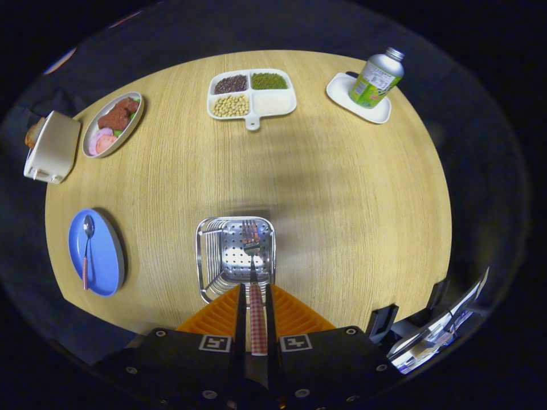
1. What's the camera's distance to the white tray at pixel <342, 87>? Answer in centimeters.
29.1 cm
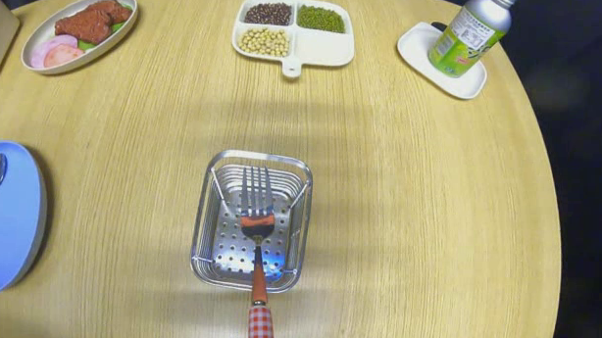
2. What's the camera's distance to the spot at <477, 172>? Answer in centimeters.
36.0 cm
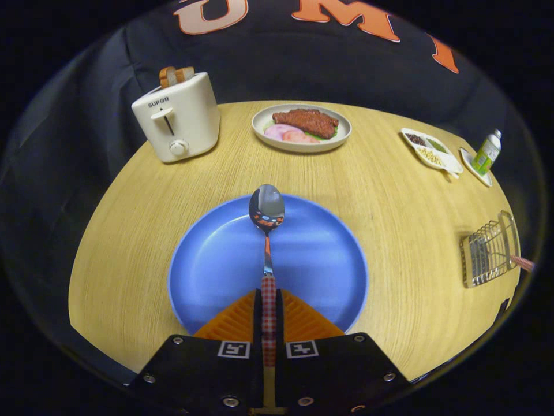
3. What's the camera's distance to the white toaster at pixel <178, 116>? Answer in centimeters.
23.9 cm
